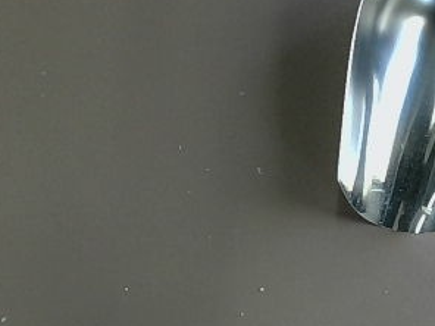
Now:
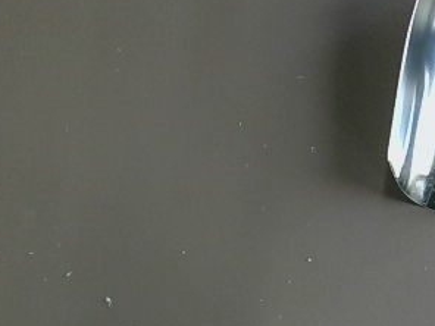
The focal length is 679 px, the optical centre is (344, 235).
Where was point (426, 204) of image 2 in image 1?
[383, 223]
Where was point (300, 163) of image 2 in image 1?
[247, 186]
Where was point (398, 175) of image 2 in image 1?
[351, 194]
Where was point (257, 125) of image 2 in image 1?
[199, 147]
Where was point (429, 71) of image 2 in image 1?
[378, 79]
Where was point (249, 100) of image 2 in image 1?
[188, 121]
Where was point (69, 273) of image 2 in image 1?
[4, 318]
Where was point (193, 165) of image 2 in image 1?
[131, 194]
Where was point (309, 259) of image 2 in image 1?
[261, 287]
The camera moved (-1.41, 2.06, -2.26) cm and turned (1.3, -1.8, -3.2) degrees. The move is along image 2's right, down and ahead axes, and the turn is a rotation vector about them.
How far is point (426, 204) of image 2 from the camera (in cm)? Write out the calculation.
Same point in image 1: (383, 223)
Lens distortion: small
Without the rotation = (383, 223) rotated by (-1.3, 1.8, 3.2) degrees = (405, 241)
Parallax in y = 241 - 204 = 37 px
Pixels from centre = 241 - 235 = 6 px
Depth = (focal length * move down - pixels from centre * move ahead) / parallax = (679 * 2.06 - 6 * (-2.26)) / 37 = (1398.74 - (-13.56)) / 37 = 1412.3 / 37 = 38.2 cm
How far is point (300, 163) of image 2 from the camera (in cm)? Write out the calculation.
Same point in image 1: (247, 186)
Lens distortion: small
Without the rotation = (247, 186) rotated by (-1.3, 1.8, 3.2) degrees = (271, 197)
Parallax in y = 197 - 163 = 34 px
Pixels from centre = 197 - 235 = -38 px
Depth = (focal length * move down - pixels from centre * move ahead) / parallax = (679 * 2.06 - (-38) * (-2.26)) / 34 = (1398.74 - 85.88) / 34 = 1312.86 / 34 = 38.6 cm
